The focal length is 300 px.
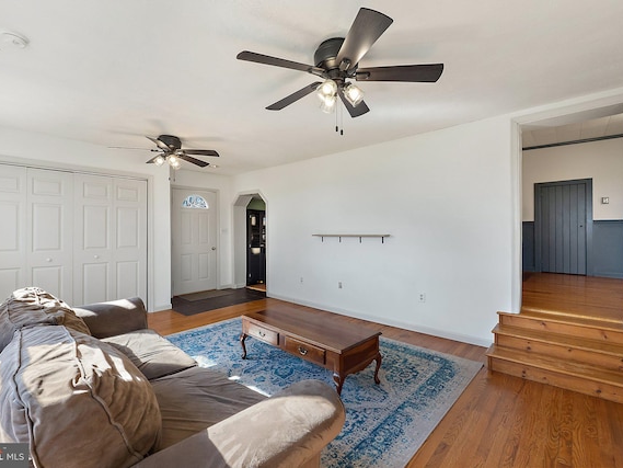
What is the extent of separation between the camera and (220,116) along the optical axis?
3.40 m

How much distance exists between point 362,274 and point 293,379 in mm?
2303

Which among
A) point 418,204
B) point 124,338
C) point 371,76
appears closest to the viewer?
point 371,76

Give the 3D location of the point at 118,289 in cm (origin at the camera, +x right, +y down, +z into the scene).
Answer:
(-305, 89, 466)

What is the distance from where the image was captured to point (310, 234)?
5.43 meters

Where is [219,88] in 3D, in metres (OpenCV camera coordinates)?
(-0.84, -1.33, 2.72)

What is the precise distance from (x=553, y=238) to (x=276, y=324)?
5.86 metres

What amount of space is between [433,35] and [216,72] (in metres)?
1.66

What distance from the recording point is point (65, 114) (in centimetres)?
325

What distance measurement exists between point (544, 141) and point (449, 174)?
294 centimetres

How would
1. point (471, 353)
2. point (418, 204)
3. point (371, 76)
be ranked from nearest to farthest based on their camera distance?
point (371, 76)
point (471, 353)
point (418, 204)

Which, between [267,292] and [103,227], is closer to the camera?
[103,227]

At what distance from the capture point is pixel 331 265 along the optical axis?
511 cm

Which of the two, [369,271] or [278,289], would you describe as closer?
[369,271]

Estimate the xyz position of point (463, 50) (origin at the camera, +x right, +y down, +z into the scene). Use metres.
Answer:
(1.10, -1.32, 2.21)

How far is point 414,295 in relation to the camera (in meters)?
4.12

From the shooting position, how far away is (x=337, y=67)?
198 cm

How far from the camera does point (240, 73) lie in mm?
2477

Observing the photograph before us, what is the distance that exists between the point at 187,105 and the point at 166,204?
2.50 metres

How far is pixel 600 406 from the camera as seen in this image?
240cm

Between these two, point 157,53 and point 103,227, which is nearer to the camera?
point 157,53

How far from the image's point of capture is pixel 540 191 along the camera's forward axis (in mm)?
5903

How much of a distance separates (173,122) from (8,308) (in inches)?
100
